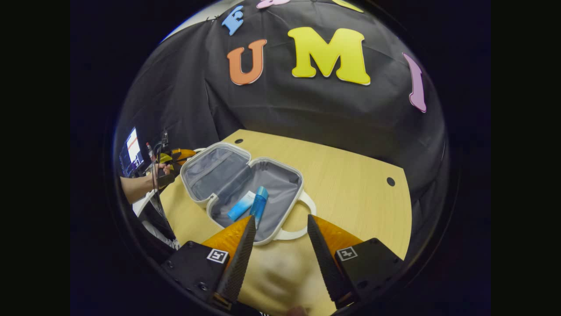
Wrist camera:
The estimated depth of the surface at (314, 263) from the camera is 28.7 cm.
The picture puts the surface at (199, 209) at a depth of 42.4 cm.
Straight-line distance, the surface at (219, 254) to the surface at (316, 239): 8.1 cm.
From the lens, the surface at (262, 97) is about 59.7 cm away.
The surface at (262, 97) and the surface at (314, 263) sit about 75.0 cm from each other.
